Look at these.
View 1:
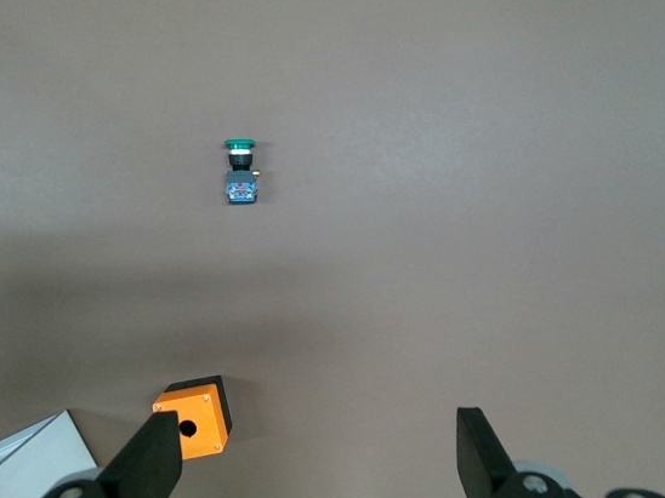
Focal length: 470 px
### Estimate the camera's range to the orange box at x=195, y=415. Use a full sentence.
Measured from the camera, the orange box at x=195, y=415 is 58.3cm away.

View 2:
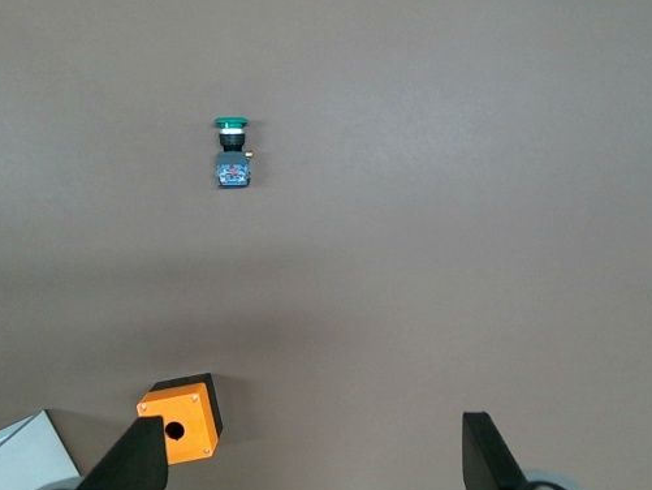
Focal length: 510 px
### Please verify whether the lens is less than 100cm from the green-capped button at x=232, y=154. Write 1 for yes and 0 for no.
1

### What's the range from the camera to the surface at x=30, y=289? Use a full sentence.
The surface at x=30, y=289 has a depth from the camera of 62.7cm.

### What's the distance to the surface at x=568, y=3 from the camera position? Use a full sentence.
The surface at x=568, y=3 lies at roughly 58.2cm from the camera.

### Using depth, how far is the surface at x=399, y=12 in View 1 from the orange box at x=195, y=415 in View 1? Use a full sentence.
A string stretched from the surface at x=399, y=12 in View 1 to the orange box at x=195, y=415 in View 1 would measure 56.6cm.

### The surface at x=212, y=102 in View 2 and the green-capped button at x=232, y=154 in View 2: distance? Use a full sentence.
Going straight from the surface at x=212, y=102 in View 2 to the green-capped button at x=232, y=154 in View 2 covers 7.4cm.

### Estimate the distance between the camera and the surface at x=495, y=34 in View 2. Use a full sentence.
Seen from the camera, the surface at x=495, y=34 in View 2 lies at a depth of 58.7cm.

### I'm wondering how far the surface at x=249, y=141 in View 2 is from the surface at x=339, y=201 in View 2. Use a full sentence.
A straight line from the surface at x=339, y=201 in View 2 to the surface at x=249, y=141 in View 2 would be 12.9cm long.

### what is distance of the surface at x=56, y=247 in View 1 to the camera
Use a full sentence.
The camera sees the surface at x=56, y=247 in View 1 at a depth of 62.1cm.

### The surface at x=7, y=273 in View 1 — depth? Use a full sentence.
The surface at x=7, y=273 in View 1 appears at a camera distance of 62.4cm.

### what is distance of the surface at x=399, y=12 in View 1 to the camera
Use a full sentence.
The surface at x=399, y=12 in View 1 sits 59.0cm from the camera.

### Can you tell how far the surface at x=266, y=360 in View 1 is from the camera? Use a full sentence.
The range from the camera to the surface at x=266, y=360 in View 1 is 64.2cm.

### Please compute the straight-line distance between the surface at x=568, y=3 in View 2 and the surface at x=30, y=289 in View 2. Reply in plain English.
Straight-line distance, the surface at x=568, y=3 in View 2 to the surface at x=30, y=289 in View 2: 73.6cm.

